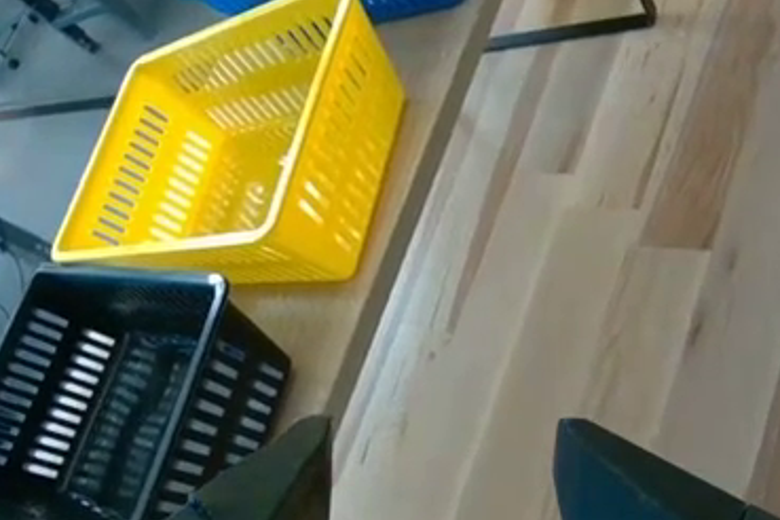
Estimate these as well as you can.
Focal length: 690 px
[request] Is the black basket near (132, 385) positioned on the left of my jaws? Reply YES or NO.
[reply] YES.
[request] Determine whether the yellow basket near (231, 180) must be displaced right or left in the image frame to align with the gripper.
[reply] right
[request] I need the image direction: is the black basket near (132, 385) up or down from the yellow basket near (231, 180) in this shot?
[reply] down
